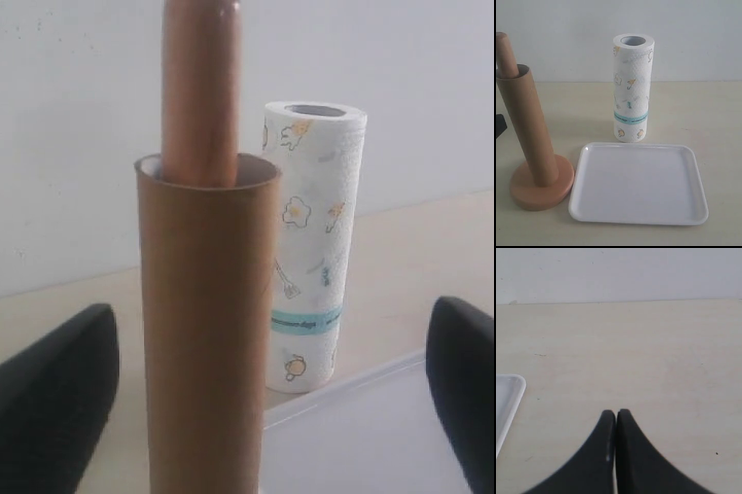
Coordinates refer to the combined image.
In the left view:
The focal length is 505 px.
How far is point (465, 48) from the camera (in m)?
0.749
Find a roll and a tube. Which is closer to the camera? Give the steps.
Roll: at (317, 237), depth: about 39.5 cm
Tube: at (209, 329), depth: about 16.8 cm
Depths: 16.8 < 39.5
Answer: tube
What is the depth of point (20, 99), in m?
0.486
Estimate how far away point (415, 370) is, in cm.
48.6
